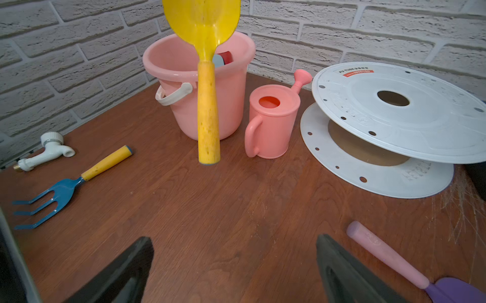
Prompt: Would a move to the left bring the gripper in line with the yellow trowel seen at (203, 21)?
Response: yes

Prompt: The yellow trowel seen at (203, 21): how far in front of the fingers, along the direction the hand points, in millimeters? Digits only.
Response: 168

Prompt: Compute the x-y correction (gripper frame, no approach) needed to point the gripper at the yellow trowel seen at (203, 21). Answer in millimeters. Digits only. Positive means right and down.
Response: [-38, -123]

